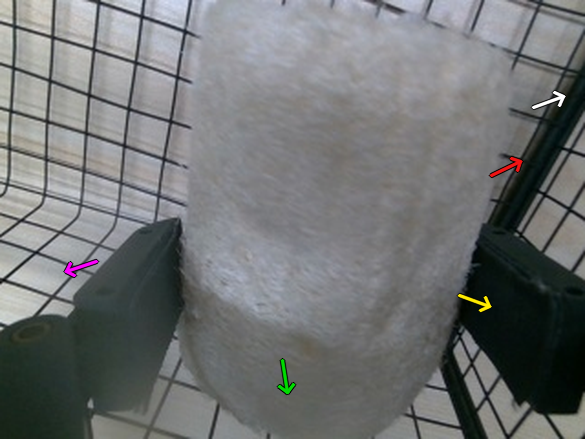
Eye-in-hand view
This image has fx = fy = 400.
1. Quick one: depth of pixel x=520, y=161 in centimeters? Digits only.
11.8
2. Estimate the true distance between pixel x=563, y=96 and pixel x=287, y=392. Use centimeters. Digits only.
10.7
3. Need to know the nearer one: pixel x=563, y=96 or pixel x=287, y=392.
pixel x=287, y=392
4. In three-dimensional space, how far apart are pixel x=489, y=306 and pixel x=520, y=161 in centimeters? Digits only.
5.5
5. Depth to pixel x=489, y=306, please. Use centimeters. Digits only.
8.3
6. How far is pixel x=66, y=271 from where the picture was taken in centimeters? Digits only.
15.0
